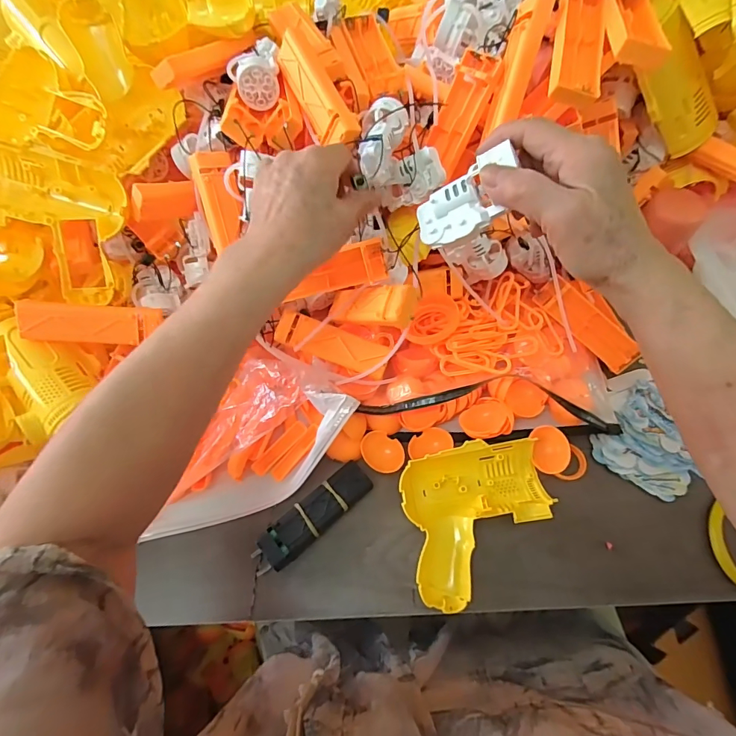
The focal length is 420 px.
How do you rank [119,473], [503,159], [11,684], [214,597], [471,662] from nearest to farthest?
[11,684]
[119,473]
[503,159]
[471,662]
[214,597]

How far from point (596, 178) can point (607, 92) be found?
0.231 metres

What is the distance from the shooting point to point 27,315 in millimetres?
347

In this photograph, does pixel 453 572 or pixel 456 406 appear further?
pixel 456 406

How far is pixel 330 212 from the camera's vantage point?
275 millimetres

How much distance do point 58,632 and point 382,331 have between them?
31.4cm

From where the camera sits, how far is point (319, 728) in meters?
0.219

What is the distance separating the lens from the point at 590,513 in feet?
1.247

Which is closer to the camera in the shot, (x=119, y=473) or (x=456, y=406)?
(x=119, y=473)

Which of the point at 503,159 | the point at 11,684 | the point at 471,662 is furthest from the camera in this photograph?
the point at 471,662

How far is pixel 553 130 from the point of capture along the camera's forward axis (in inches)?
9.23

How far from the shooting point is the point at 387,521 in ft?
1.264

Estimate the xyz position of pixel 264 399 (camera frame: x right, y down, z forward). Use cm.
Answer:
(-9.0, 2.8, 36.4)

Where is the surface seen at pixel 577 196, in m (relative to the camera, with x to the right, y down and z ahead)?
(0.108, -0.089, 0.217)

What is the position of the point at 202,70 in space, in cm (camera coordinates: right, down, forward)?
(-15.6, -28.0, 39.5)

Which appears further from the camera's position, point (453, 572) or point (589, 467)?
point (589, 467)

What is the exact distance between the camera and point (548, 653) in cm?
35.8

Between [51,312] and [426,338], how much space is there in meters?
0.329

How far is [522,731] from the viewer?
8.23 inches

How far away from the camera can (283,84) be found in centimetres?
37.0

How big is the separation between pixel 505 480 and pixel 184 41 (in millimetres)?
503

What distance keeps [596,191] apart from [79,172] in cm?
40.8

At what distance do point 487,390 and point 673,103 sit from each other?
294 millimetres
